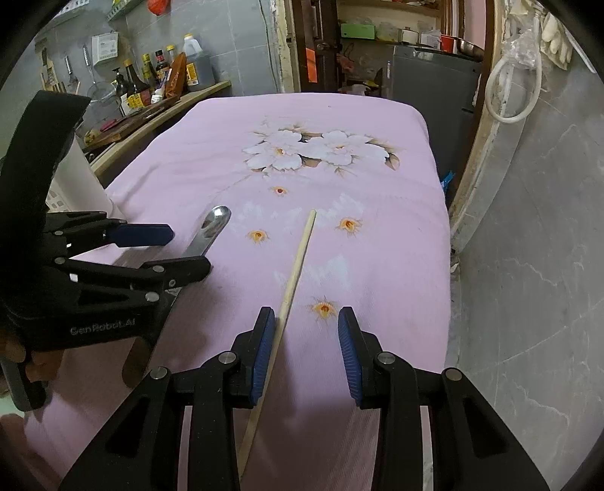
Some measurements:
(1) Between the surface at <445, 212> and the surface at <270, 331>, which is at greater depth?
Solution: the surface at <445, 212>
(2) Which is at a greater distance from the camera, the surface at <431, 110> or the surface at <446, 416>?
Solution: the surface at <431, 110>
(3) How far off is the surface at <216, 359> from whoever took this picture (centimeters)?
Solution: 7.5 cm
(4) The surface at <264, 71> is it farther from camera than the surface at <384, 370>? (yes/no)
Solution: yes
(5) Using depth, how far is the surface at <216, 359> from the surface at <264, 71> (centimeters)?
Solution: 86.7 cm
